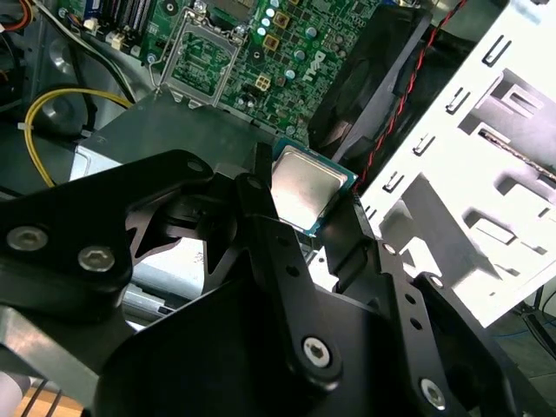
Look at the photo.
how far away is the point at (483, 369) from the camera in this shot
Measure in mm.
89 millimeters
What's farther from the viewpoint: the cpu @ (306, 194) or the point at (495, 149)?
The point at (495, 149)
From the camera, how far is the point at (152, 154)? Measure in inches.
8.0 inches
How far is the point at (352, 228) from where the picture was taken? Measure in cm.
13.4 centimeters
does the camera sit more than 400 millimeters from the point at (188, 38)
No
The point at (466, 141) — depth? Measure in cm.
32.6 centimeters
